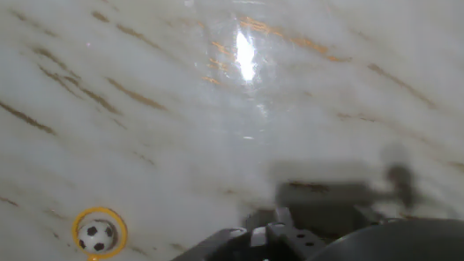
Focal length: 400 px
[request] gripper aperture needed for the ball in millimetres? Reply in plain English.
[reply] 42 mm
